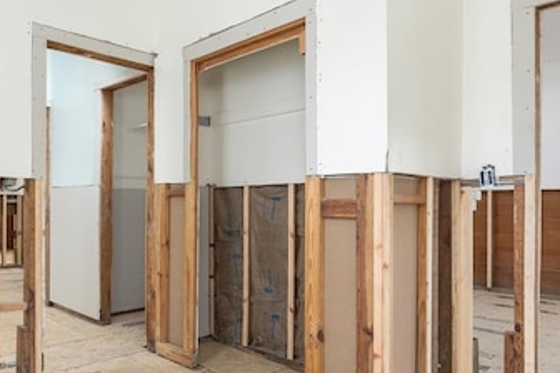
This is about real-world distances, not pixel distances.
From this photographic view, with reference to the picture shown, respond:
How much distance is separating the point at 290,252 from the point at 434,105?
57.2 inches

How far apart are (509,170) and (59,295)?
4.42 m

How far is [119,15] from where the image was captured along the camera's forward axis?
140 inches

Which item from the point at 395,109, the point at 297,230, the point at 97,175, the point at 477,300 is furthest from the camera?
the point at 477,300

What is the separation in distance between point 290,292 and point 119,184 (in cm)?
221

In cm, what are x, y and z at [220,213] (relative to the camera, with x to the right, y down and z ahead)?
(-55, 25, 422)

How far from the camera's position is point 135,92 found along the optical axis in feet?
16.2

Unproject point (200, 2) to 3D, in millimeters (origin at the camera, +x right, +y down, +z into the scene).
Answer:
(-604, -1365, 3474)

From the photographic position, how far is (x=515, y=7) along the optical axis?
3.09 meters

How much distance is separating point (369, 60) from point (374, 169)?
1.86 feet

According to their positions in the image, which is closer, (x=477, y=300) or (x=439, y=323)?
(x=439, y=323)

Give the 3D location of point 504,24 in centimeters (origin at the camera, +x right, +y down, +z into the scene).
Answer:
(129, -96, 313)

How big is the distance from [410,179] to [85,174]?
3.43m

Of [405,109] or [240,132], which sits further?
[240,132]

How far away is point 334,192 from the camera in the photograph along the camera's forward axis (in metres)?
2.71

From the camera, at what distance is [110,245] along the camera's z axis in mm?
4476

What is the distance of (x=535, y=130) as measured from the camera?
3.00 m

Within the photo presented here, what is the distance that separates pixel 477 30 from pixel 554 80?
14.8 ft

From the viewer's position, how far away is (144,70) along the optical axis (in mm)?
3819

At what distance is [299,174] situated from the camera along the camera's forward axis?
3921 millimetres

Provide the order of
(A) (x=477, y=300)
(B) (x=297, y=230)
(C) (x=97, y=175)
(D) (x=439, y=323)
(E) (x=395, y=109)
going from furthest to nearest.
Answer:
(A) (x=477, y=300) → (C) (x=97, y=175) → (B) (x=297, y=230) → (D) (x=439, y=323) → (E) (x=395, y=109)

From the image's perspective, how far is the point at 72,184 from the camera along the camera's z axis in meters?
4.96

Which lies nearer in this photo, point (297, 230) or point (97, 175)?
point (297, 230)
